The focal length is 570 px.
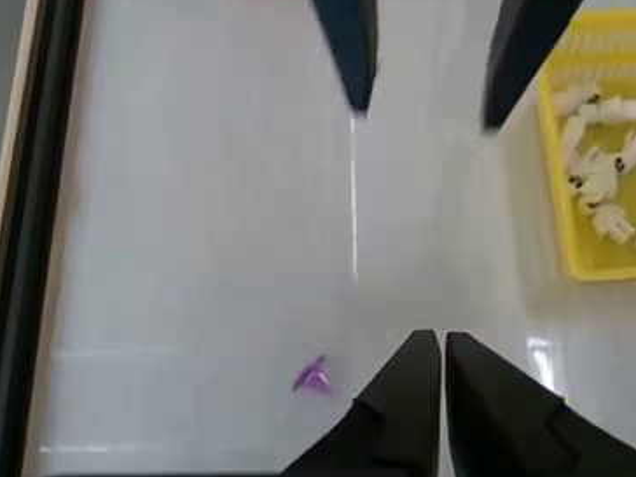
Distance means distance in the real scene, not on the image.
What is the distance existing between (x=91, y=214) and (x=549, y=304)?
11.01 inches

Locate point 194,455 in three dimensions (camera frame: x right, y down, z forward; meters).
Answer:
(-0.065, 0.116, 0.308)

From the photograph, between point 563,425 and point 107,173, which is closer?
point 563,425

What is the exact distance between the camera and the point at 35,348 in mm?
343

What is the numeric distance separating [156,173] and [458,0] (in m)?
0.231

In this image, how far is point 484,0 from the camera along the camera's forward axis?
1.238 ft

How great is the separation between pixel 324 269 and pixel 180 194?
103 mm

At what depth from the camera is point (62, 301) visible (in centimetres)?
35.1

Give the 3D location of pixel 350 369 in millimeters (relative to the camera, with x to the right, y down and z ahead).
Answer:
(18, 72, 310)

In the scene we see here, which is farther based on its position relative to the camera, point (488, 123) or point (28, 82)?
point (28, 82)

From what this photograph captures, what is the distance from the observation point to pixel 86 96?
40.1 centimetres

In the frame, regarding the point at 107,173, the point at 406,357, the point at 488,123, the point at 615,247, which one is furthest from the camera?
the point at 107,173

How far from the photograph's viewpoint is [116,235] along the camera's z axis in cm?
36.1

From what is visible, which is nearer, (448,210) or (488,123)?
(488,123)

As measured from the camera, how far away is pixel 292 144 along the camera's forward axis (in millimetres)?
363

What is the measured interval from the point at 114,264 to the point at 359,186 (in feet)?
0.502

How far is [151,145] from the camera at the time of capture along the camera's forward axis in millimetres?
379

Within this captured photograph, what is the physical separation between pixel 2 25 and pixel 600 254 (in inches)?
67.76

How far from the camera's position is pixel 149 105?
390mm

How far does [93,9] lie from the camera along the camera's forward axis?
0.427 meters

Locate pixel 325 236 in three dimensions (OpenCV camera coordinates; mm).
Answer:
(6, -1, 338)

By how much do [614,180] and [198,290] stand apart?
9.72 inches

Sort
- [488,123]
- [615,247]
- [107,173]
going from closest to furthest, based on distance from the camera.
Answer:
1. [488,123]
2. [615,247]
3. [107,173]
